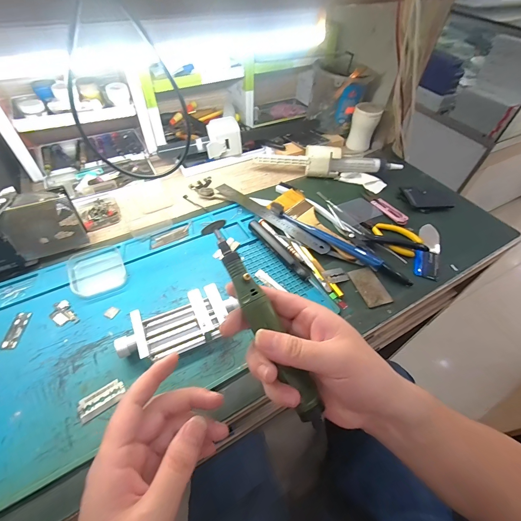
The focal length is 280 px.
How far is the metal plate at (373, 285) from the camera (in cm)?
38.8
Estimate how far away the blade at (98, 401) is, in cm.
28.1
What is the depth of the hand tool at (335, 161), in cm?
53.1
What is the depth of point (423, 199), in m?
0.51
